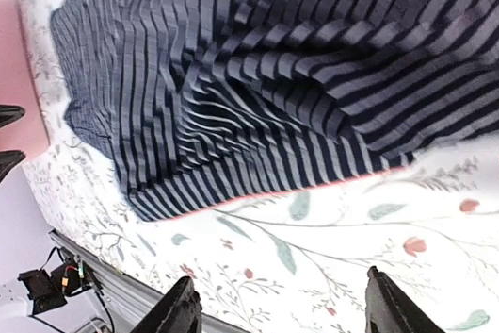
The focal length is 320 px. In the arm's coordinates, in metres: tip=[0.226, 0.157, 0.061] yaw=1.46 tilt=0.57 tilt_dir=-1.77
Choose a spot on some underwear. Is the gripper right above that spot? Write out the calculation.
Underwear: at (286, 63)
Going straight down, the gripper lands at: (350, 202)
Gap right in the image ≈ -0.018 m
Gap up in the image ≈ 0.062 m
Image right, in the arm's axes = (cos(yaw), sin(yaw)) = (cos(1.46), sin(1.46)) = (0.111, 0.994)
Image up, in the arm's axes = (-sin(yaw), cos(yaw)) = (-0.994, 0.111)
Move = gap right × image right + gap up × image up = -0.018 × (0.111, 0.994) + 0.062 × (-0.994, 0.111) = (-0.064, -0.011) m
Goal = tip + move = (0.226, 0.157) + (-0.064, -0.011) = (0.162, 0.146) m
Distance to move = √((-0.064)² + (-0.011)²) = 0.065 m
Lined up (within 0.02 m)? 0.065 ≥ 0.02, so no
